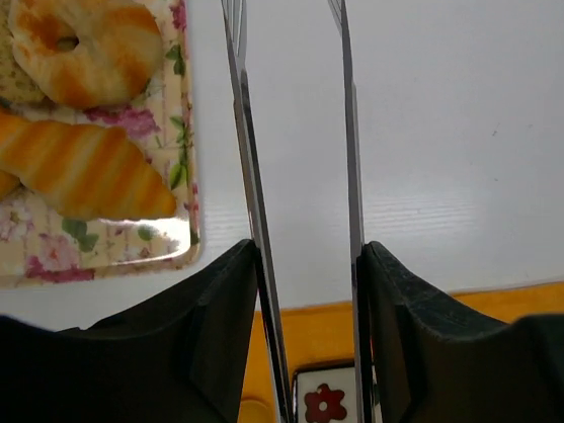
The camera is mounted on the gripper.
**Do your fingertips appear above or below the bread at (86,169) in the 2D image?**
Below

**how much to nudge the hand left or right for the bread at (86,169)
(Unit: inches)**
Left 7.0 inches

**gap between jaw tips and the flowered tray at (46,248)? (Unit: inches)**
12.0 inches

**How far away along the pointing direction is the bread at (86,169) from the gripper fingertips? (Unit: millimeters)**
129 millimeters

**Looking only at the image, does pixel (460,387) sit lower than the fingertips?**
Yes

